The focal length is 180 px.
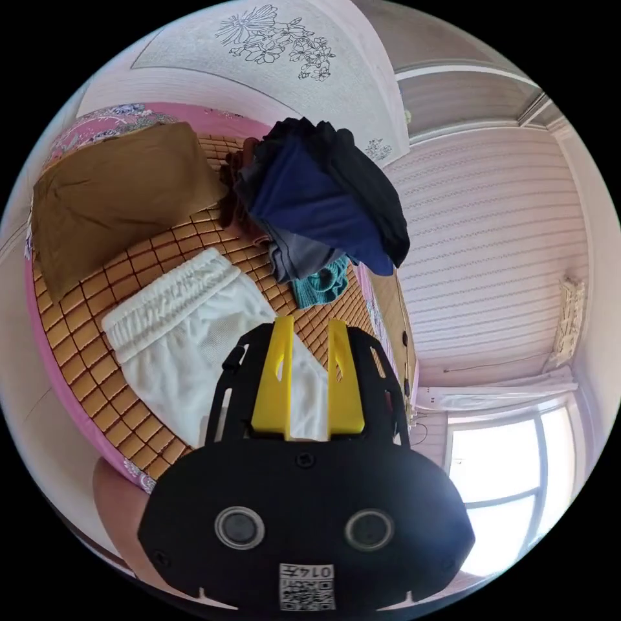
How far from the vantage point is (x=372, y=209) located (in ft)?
0.907

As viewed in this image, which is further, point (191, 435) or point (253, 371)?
point (191, 435)

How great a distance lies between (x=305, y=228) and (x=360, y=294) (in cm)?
60.8

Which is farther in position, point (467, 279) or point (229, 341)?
point (467, 279)

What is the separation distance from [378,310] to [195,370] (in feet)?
3.372

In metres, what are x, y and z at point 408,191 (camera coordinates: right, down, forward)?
(0.956, -1.254, 1.411)

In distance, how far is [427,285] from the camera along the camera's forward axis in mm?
1778

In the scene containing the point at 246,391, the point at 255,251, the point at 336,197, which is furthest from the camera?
the point at 255,251

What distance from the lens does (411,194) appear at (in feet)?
4.620

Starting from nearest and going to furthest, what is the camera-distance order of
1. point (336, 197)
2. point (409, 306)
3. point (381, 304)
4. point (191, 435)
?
1. point (191, 435)
2. point (336, 197)
3. point (381, 304)
4. point (409, 306)

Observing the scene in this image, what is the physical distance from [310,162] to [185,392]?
37.7 centimetres

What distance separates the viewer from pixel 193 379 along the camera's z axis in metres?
0.209

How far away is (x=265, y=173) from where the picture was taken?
208mm

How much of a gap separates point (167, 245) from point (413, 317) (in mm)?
2333

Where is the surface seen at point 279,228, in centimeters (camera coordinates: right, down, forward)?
(-5.5, -14.6, 27.3)

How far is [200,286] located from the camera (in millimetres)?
243

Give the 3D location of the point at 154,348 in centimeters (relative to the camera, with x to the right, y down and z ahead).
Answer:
(-19.9, 3.9, 17.5)

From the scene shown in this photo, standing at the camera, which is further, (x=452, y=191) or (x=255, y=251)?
(x=452, y=191)

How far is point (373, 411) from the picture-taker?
0.065m

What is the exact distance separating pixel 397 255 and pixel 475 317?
6.949 ft

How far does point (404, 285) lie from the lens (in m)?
1.914

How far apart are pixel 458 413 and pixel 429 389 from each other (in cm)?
57.7

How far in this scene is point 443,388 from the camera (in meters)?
2.052
